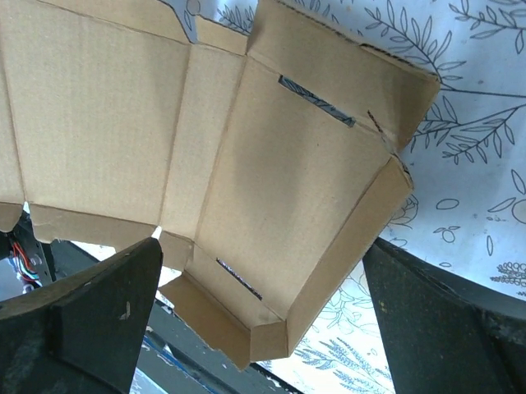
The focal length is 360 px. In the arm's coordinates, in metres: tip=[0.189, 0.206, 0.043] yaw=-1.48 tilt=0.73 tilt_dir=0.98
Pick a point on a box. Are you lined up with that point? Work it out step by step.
Box: pixel (138, 129)
Going straight down, the gripper lands at: (301, 214)
Offset right in the image ~ -0.086 m
Offset up in the image ~ 0.036 m
Image right, in the arm's axes = (cos(yaw), sin(yaw)) = (cos(-1.48), sin(-1.48)) = (0.091, -0.996)
Image up, in the arm's axes = (-sin(yaw), cos(yaw)) = (0.996, 0.091)
Move = offset right * image right + offset up * image up = -0.086 * (0.091, -0.996) + 0.036 * (0.996, 0.091) = (0.028, 0.089) m
Target = tip + move = (0.189, 0.206) + (0.028, 0.089) = (0.217, 0.295) m
Length of the move = sqrt(0.028**2 + 0.089**2) = 0.093 m
Lined up (within 0.02 m)? 0.093 >= 0.02, so no
